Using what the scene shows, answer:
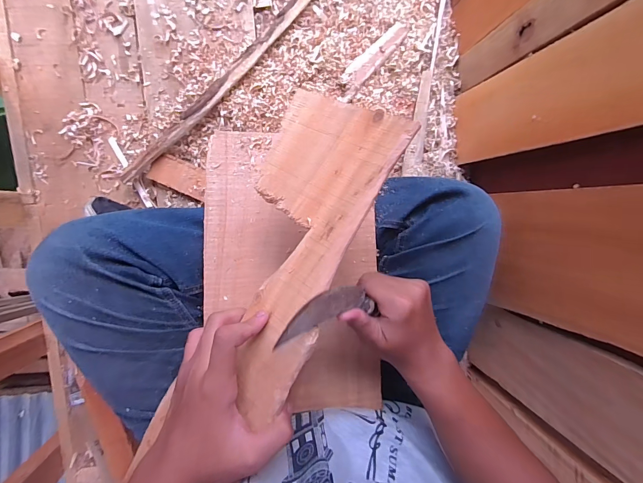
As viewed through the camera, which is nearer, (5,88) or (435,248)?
(435,248)

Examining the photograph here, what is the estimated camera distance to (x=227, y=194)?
0.383 meters

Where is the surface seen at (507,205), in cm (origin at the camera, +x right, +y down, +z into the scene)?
(25.9, -5.1, 46.8)

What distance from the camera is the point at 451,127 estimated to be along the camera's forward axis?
22.82 inches

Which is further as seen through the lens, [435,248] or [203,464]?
[435,248]

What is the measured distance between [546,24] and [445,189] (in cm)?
22.8

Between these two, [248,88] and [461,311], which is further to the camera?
[248,88]

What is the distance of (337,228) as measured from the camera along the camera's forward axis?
10.34 inches

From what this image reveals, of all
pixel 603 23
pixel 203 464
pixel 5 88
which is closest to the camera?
pixel 203 464

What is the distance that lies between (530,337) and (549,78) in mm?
333

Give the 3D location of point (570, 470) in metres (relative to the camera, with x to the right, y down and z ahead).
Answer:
(0.304, 0.278, 0.413)

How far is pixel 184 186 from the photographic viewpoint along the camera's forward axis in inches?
21.32

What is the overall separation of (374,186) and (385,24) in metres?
0.446

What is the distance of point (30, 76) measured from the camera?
0.497 metres

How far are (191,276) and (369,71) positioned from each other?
0.427 meters

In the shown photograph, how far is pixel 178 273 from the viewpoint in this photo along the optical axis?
0.370 m

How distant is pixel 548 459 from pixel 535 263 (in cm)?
26.0

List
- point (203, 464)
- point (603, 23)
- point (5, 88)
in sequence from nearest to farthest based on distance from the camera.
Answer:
point (203, 464) → point (603, 23) → point (5, 88)

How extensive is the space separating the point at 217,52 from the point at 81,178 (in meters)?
0.292

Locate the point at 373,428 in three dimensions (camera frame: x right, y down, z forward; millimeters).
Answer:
(56, 200, 363)

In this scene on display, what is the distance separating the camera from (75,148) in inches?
20.28

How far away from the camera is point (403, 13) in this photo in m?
0.560

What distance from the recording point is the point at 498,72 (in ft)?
1.552
